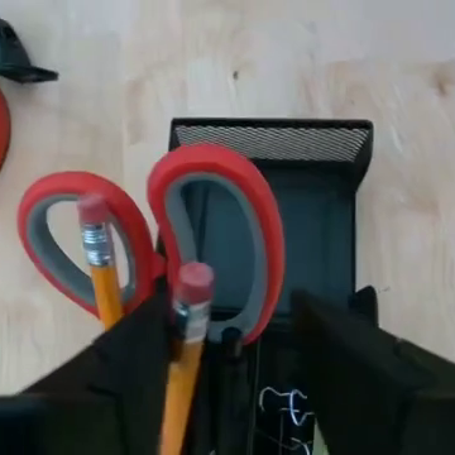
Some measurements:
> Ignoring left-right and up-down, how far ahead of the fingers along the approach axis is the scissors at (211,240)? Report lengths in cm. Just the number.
13.3
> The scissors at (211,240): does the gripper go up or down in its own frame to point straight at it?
down
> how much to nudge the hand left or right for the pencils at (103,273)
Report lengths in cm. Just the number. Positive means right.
-3.1
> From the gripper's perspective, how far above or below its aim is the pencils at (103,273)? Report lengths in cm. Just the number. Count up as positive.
+1.1
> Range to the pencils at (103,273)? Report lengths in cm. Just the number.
10.0
